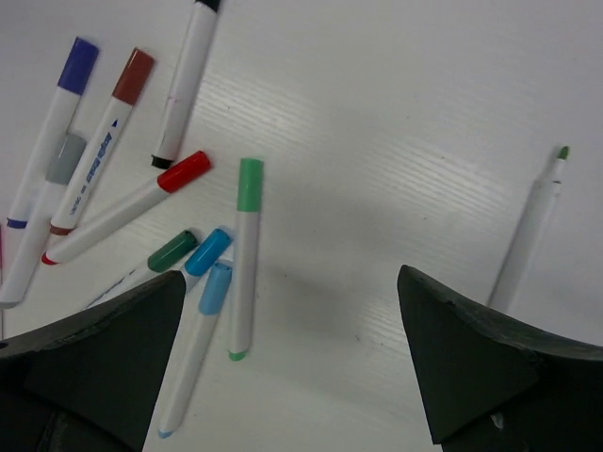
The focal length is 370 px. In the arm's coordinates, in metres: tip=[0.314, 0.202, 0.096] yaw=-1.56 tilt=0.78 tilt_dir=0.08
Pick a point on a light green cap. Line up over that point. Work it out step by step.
Light green cap: pixel (250, 184)
Going straight down, the gripper lands at: (304, 250)
Offset right in the picture ≈ -0.030 m
Offset up in the picture ≈ 0.039 m
Picture right, in the arm's axes = (cos(yaw), sin(yaw)) = (cos(-1.56), sin(-1.56)) = (0.011, -1.000)
Picture up, in the arm's axes = (-sin(yaw), cos(yaw)) = (1.000, 0.011)
Move = offset right × picture right + offset up × picture up = -0.030 × (0.011, -1.000) + 0.039 × (1.000, 0.011) = (0.039, 0.030) m
New position = tip + move = (0.314, 0.202) + (0.039, 0.030) = (0.353, 0.232) m
Length of the move = √(0.039² + 0.030²) = 0.049 m
Already lined up (within 0.02 m)? 0.049 ≥ 0.02, so no
